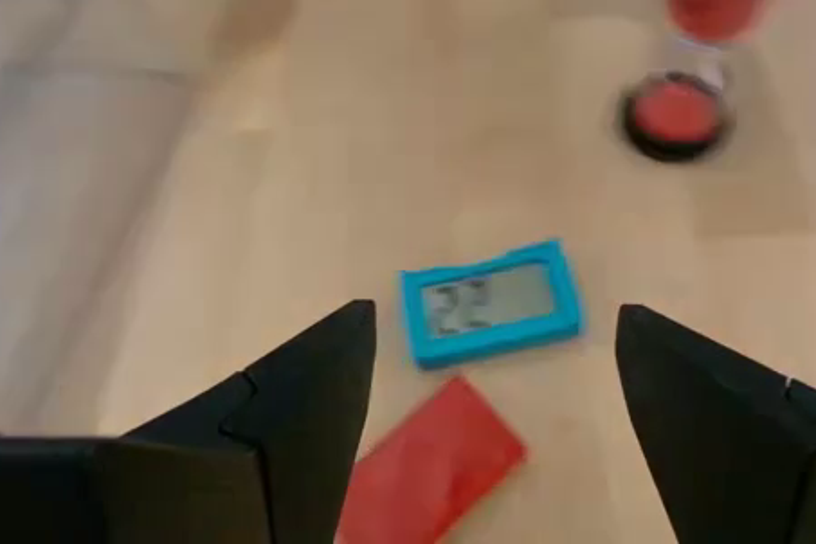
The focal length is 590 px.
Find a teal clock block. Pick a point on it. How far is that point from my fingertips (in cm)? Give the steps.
Where the fingertips would meet: pixel (493, 327), depth ≈ 11.0 cm
Teal clock block: pixel (490, 305), depth ≈ 21.3 cm
Forward = object depth - fingertip depth = 21.3 - 11.0 = 10.3 cm
Right of the fingertips ≈ 0.9 cm
Down from the fingertips ≈ 1.0 cm
Distance = √(forward² + right² + down²) = √(10.3² + 0.9² + 1.0²) = 10.4 cm
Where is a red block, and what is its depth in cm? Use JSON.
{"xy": [433, 462], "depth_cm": 18.4}
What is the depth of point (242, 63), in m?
0.316
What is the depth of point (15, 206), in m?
0.286
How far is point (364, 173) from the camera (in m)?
0.266
